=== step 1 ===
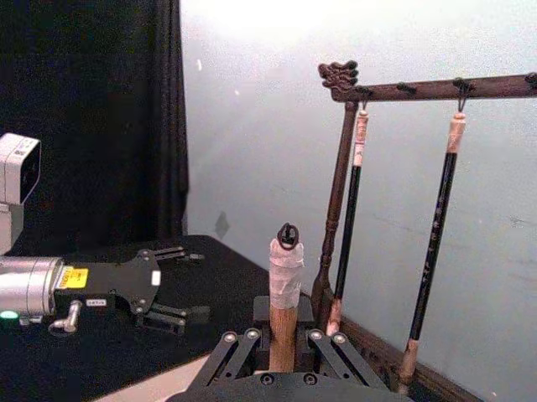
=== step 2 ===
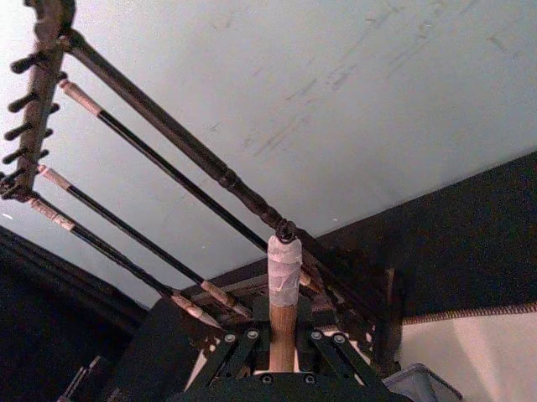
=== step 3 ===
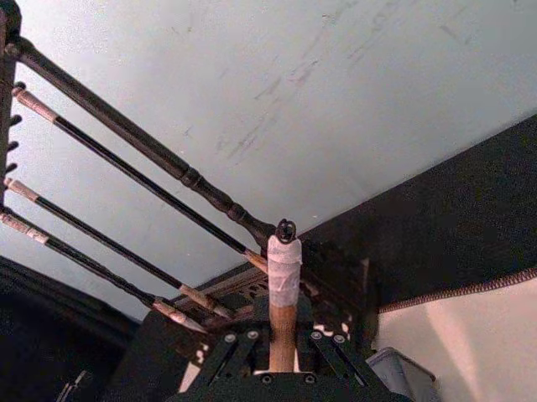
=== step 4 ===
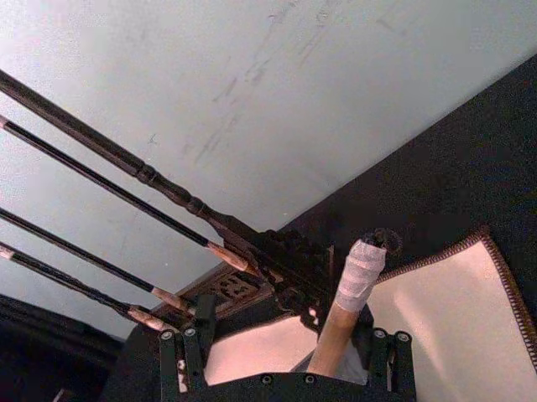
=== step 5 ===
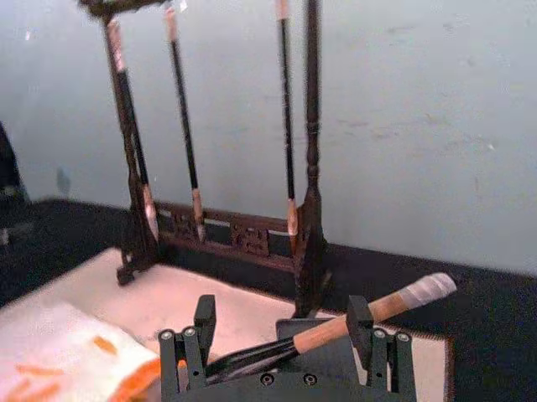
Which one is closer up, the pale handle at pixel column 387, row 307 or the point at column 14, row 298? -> The pale handle at pixel column 387, row 307.
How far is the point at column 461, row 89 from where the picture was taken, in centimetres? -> 36.3cm.
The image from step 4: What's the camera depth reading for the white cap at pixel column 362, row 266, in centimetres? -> 13.8cm.
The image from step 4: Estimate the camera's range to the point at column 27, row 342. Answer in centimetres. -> 89.3cm.
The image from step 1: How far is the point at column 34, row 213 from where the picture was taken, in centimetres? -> 78.7cm.
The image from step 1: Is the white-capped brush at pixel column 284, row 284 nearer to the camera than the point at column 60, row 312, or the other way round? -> The white-capped brush at pixel column 284, row 284.
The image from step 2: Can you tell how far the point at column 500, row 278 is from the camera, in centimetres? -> 25.0cm.
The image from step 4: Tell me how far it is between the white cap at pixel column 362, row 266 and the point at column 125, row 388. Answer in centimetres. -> 73.6cm.
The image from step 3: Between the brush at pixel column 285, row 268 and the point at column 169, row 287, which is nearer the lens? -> The brush at pixel column 285, row 268.
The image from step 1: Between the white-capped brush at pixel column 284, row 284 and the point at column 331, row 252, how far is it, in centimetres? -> 23.2cm.
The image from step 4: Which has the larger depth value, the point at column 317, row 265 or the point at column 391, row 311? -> The point at column 317, row 265.
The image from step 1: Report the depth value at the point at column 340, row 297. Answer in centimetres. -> 32.9cm.
